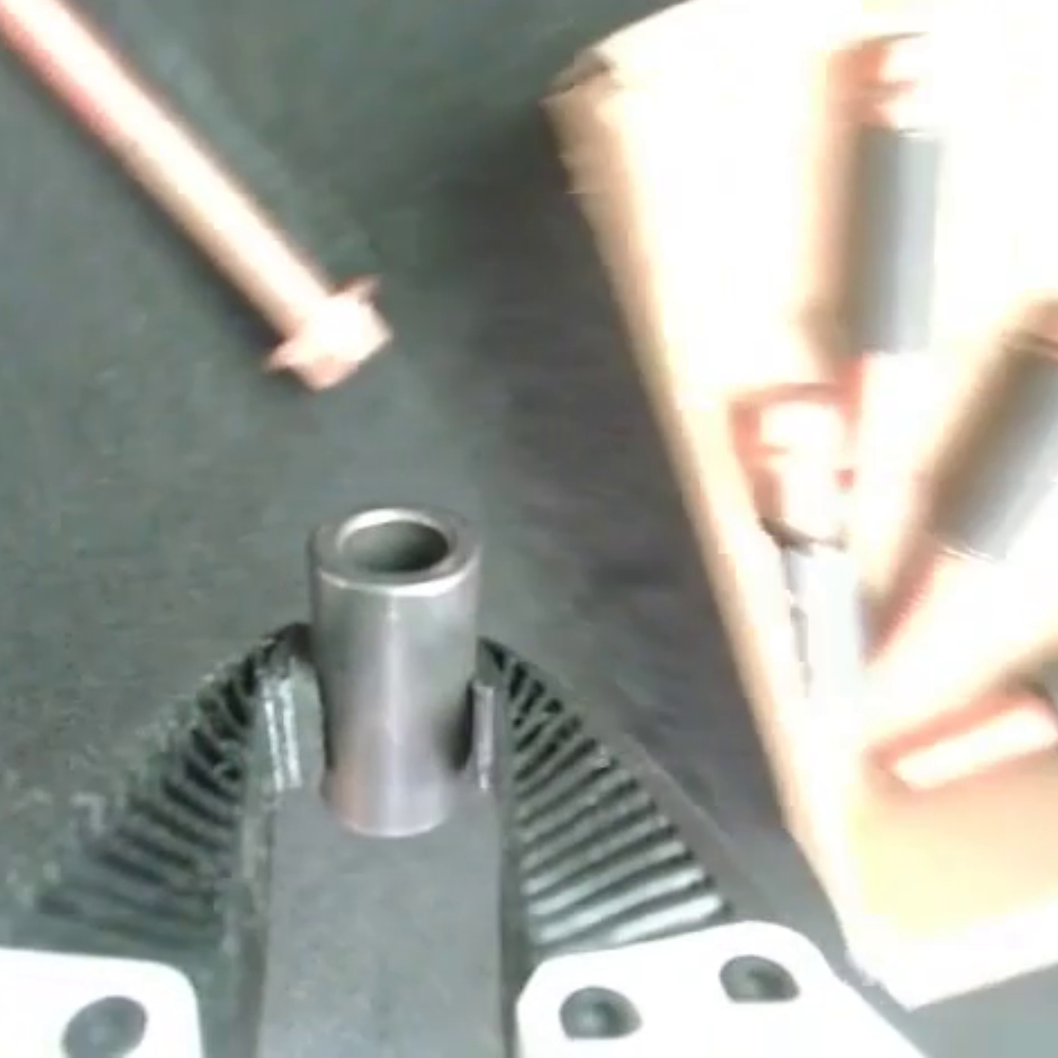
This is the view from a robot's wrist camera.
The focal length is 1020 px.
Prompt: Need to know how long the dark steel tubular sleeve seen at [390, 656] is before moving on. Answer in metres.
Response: 0.042 m.

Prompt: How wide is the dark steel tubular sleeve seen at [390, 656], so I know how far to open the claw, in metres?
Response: 0.019 m

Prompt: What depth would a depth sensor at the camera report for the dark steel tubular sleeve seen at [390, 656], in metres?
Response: Roughly 0.118 m.

